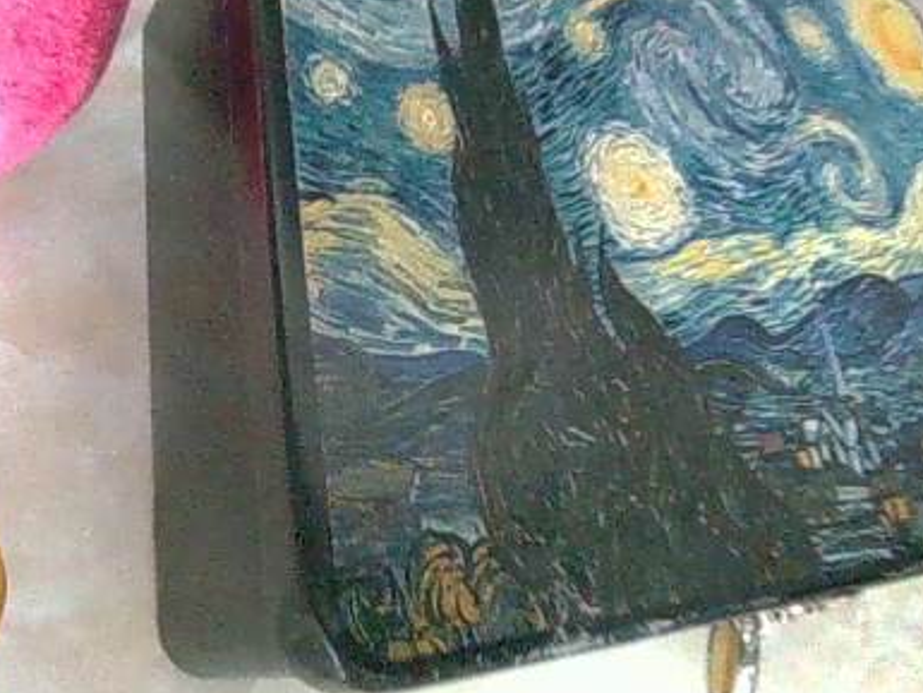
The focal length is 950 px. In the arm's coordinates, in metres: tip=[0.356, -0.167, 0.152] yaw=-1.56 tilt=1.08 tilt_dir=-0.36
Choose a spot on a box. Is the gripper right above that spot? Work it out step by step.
Box: at (590, 310)
Where the gripper would land: (97, 642)
Error right in the image ≈ 0.063 m
Error up in the image ≈ 0.059 m
Image right, in the arm's axes = (cos(yaw), sin(yaw)) = (cos(-1.56), sin(-1.56)) = (0.011, -1.000)
Image up, in the arm's axes = (-sin(yaw), cos(yaw)) = (1.000, 0.011)
Move = error right × image right + error up × image up = 0.063 × (0.011, -1.000) + 0.059 × (1.000, 0.011) = (0.060, -0.062) m
Goal = tip + move = (0.356, -0.167) + (0.060, -0.062) = (0.416, -0.229) m
Length of the move = √(0.060² + (-0.062)²) = 0.086 m
Lined up (within 0.02 m)? 0.086 ≥ 0.02, so no
